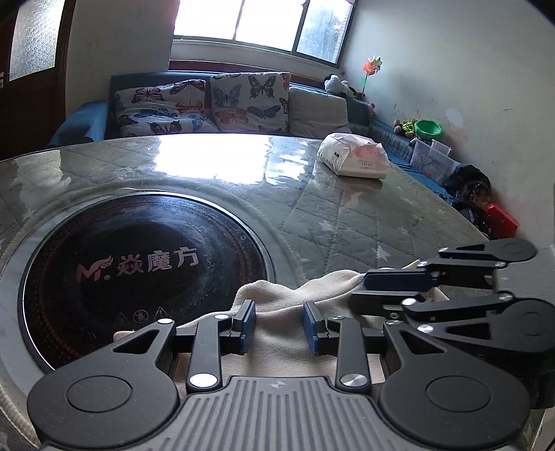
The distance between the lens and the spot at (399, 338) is 8.1 cm.
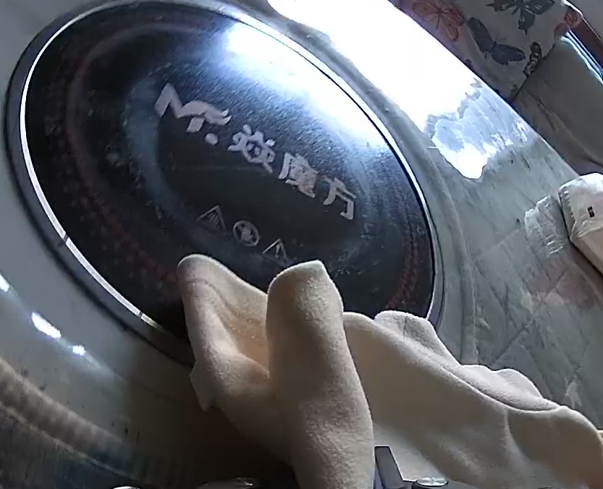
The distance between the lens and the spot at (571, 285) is 42.6 cm.
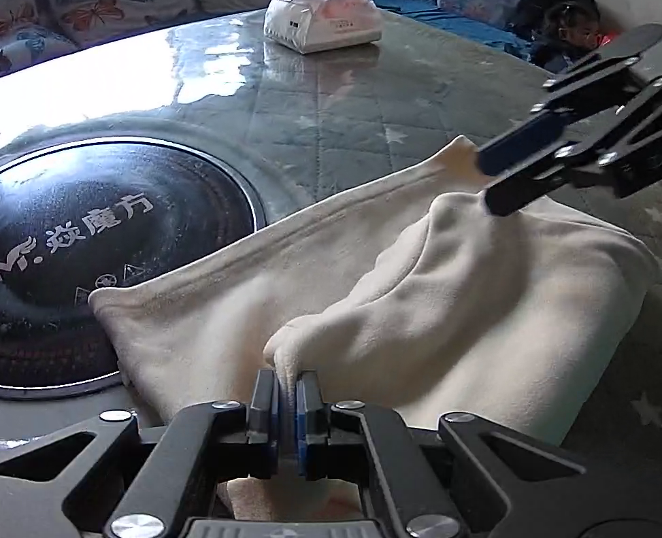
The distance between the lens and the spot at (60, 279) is 25.6 cm.
